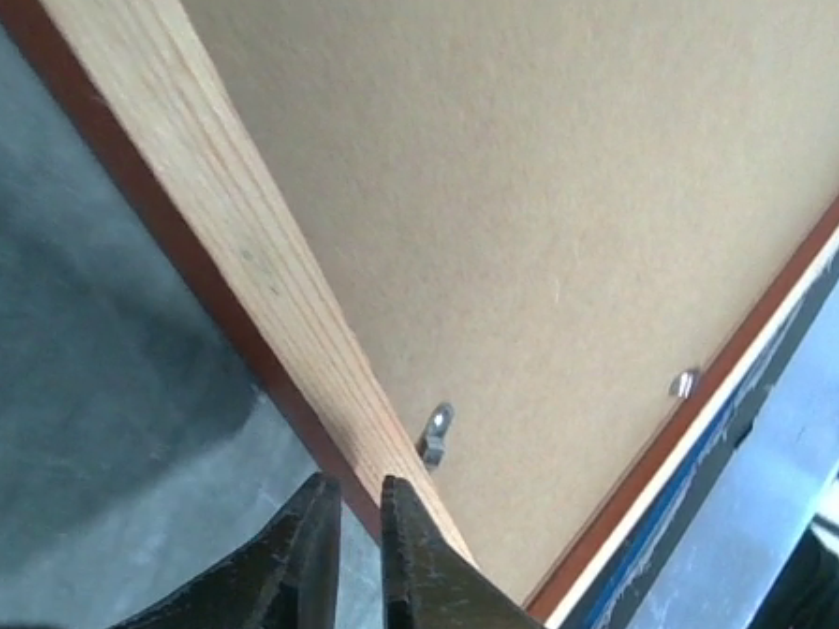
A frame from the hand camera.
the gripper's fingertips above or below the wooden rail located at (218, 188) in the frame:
below
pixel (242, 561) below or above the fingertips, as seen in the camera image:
below
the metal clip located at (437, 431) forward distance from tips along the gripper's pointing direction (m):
0.035
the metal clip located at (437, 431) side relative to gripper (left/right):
right
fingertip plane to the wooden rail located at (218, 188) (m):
0.009
